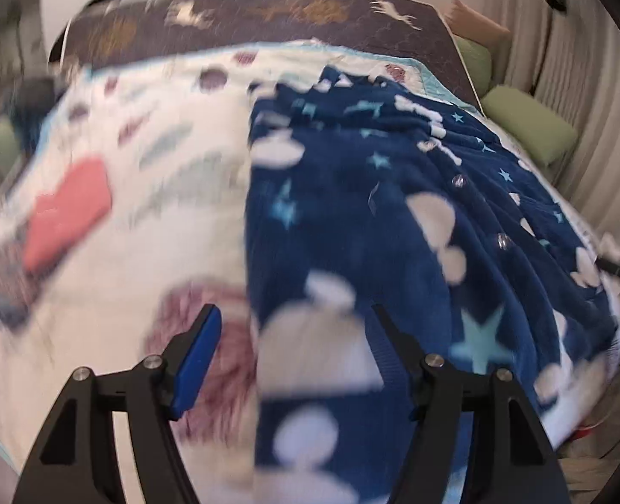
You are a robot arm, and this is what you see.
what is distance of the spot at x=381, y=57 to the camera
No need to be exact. 803 mm from the camera.
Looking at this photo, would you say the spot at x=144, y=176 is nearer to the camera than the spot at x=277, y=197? no
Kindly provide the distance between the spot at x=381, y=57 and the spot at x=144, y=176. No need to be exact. Best guess: 978 mm.
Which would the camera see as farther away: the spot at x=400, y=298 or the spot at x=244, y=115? Looks like the spot at x=244, y=115.
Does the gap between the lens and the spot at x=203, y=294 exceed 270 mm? no
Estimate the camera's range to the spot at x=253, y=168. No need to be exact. Close to 225 mm.
